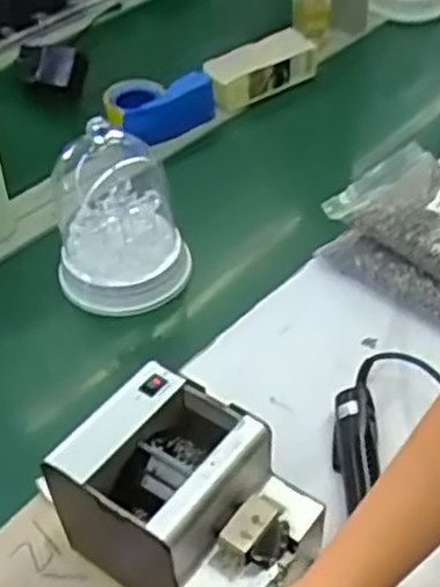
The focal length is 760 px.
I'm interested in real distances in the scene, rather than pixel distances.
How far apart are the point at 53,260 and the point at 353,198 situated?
38.6 centimetres

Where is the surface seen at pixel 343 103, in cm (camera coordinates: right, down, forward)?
(22.3, -34.0, 138.7)

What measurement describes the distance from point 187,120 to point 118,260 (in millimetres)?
326

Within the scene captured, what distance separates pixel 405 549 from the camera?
0.393 m

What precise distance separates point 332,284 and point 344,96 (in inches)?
23.57

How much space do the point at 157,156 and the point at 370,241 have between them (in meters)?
0.373

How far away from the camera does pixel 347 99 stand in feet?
4.558

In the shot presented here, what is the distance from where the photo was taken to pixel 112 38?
1571 millimetres

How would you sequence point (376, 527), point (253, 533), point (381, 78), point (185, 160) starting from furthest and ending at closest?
1. point (381, 78)
2. point (185, 160)
3. point (253, 533)
4. point (376, 527)

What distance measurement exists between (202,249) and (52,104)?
0.350 meters

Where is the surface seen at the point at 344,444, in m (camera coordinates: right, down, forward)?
(0.119, 0.146, 0.718)

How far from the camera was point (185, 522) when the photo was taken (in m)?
0.532

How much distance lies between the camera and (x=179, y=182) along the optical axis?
1.184 m

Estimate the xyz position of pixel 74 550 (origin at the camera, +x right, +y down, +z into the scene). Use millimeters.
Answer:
(-125, 224, 665)

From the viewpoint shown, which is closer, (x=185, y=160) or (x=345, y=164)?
(x=185, y=160)

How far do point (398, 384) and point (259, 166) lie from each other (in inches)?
25.16

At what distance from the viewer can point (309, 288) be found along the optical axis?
0.894m

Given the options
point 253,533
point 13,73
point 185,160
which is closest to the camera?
point 253,533

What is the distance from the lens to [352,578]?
389 mm

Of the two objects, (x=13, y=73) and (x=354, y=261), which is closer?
(x=354, y=261)

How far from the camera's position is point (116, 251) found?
90.6 cm

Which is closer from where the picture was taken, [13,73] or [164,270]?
[164,270]

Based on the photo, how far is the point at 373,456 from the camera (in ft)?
2.348
